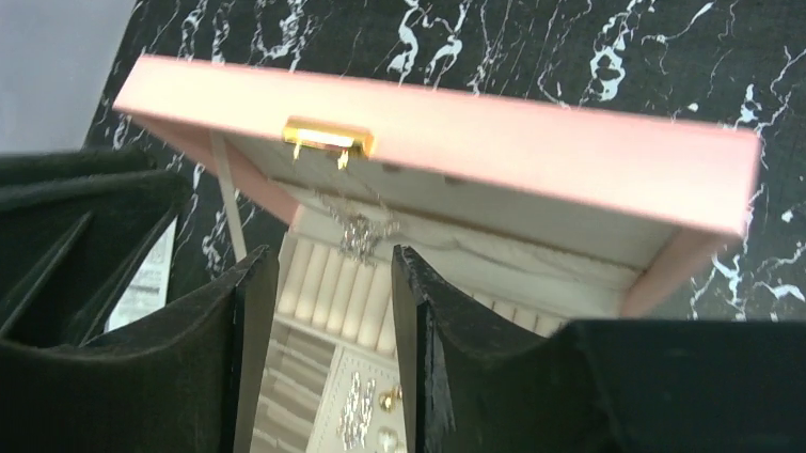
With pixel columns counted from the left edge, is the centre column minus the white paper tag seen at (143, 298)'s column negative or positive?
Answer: Positive
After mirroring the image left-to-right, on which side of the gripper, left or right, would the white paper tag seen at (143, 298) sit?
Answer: Right
